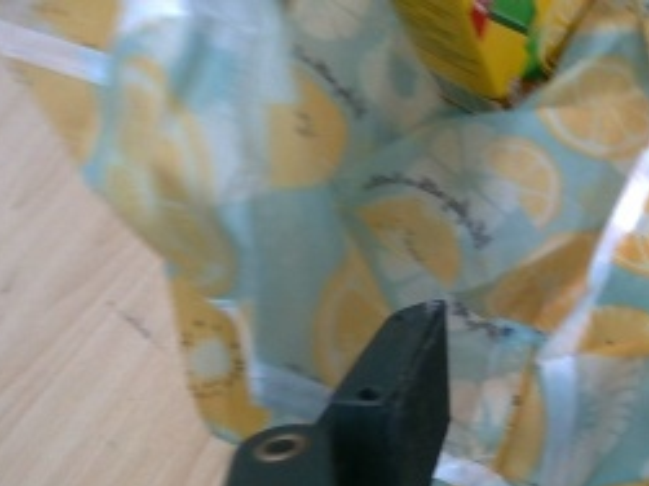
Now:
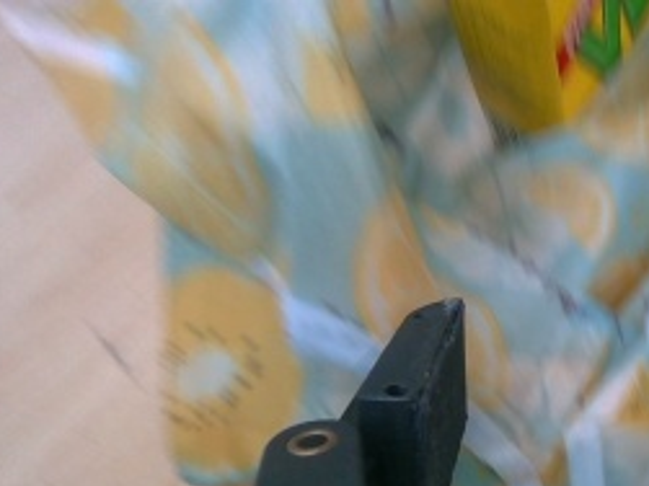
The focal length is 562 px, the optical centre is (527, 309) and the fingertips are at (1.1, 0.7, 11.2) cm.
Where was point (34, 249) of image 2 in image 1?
[46, 245]
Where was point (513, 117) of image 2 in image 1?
[453, 76]
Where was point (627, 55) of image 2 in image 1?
[543, 17]
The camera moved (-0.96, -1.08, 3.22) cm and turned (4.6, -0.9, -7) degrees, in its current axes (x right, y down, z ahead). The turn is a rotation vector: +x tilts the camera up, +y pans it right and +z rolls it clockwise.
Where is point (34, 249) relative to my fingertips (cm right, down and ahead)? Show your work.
Match in image 1: (46, 245)
Lens distortion: small
Corrected for the turn = (46, 245) rotated by (-4.6, 0.9, 7) degrees = (74, 235)
Parallax in x = 74 − 34 = 40 px
Pixels from centre = 74 − 527 = -453 px
Depth = (focal length × move right − pixels from centre × move ahead) ÷ parallax = (562 × (-0.96) − (-453) × 3.22) ÷ 40 = (-539.52 − (-1458.66)) ÷ 40 = 919.14 ÷ 40 = 23.0 cm
Right of the camera ≈ -20.4 cm
Down from the camera ≈ -2.5 cm
From the fingertips = (right, down, depth) − fingertips = (-20.4, -2.5, 23.0) − (1.1, 0.7, 11.2) = (-21.5, -3.2, 11.8) cm
Between the fingers? no
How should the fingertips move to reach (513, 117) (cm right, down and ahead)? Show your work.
Match in image 1: (453, 76)
Lens distortion: small
Corrected for the turn = (453, 76) rotated by (-4.6, 0.9, 7) degrees = (489, 121)
Parallax in x = 489 − 513 = -24 px
Pixels from centre = 489 − 527 = -38 px
Depth = (focal length × move right − pixels from centre × move ahead) ÷ parallax = (562 × (-0.96) − (-38) × 3.22) ÷ (-24) = (-539.52 − (-122.36)) ÷ (-24) = -417.16 ÷ (-24) = 17.4 cm
Right of the camera = (x − centre x) × depth ÷ focal length = (513 − 527) × 17.4 ÷ 562 = -0.4 cm
Down from the camera = (y − centre y) × depth ÷ focal length = (117 − 309) × 17.4 ÷ 562 = -5.9 cm
From the fingertips = (right, down, depth) − fingertips = (-0.4, -5.9, 17.4) − (1.1, 0.7, 11.2) = (-1.5, -6.6, 6.2) cm
Between the fingers? no
